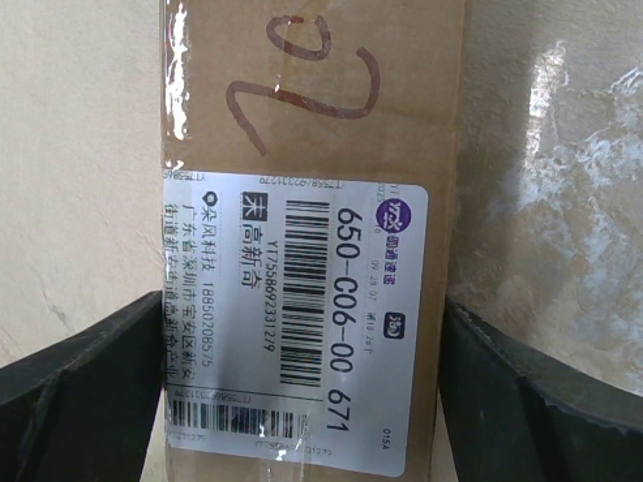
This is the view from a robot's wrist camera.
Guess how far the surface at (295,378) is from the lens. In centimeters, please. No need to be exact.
13
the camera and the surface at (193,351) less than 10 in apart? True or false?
True.
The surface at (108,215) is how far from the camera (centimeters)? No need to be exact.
27
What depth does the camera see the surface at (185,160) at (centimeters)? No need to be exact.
12
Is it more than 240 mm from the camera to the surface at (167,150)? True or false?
False.
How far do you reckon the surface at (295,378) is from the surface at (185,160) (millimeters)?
61
